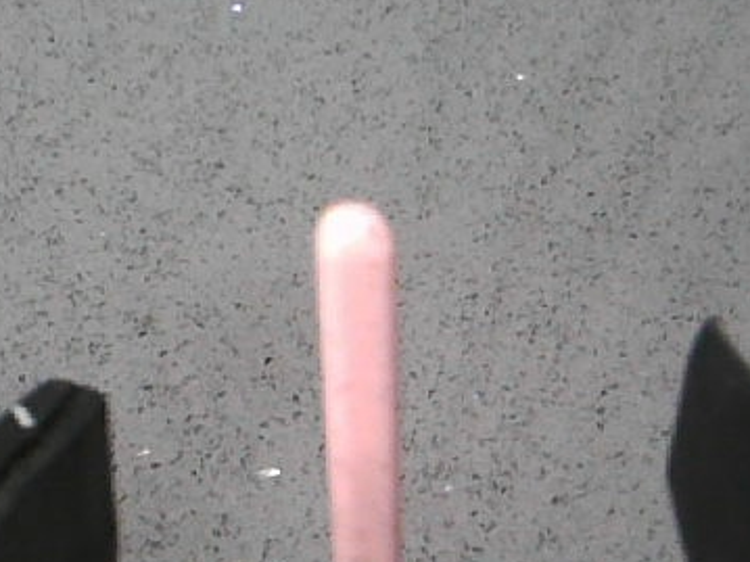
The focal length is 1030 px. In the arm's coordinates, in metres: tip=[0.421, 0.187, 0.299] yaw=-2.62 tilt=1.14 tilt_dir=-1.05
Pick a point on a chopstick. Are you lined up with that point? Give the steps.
Chopstick: at (354, 418)
Spot straight below the gripper: (391, 448)
Gap right in the image ≈ -0.004 m
Gap up in the image ≈ -0.005 m (measured parallel to the ground, though from here the point appears above the landing spot)
Image right, in the arm's axes = (cos(yaw), sin(yaw)) = (cos(-2.62), sin(-2.62)) = (-0.867, -0.498)
Image up, in the arm's axes = (-sin(yaw), cos(yaw)) = (0.498, -0.867)
Move = gap right · image right + gap up · image up = -0.004 · (-0.867, -0.498) + (-0.005) · (0.498, -0.867) = (0.001, 0.006) m
Goal = tip + move = (0.421, 0.187) + (0.001, 0.006) = (0.422, 0.193) m
Length of the move = √(0.001² + 0.006²) = 0.006 m
Lined up (within 0.02 m)? 0.006 < 0.02, so yes
